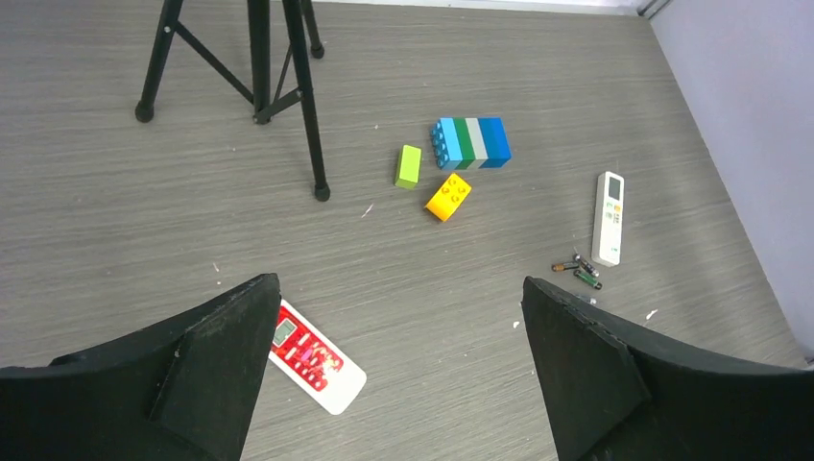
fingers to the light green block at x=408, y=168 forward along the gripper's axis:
32.4 centimeters
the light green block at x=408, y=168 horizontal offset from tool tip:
right: 0.6 centimeters
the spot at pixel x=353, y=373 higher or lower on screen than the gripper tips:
lower
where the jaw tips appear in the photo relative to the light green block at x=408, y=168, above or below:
below
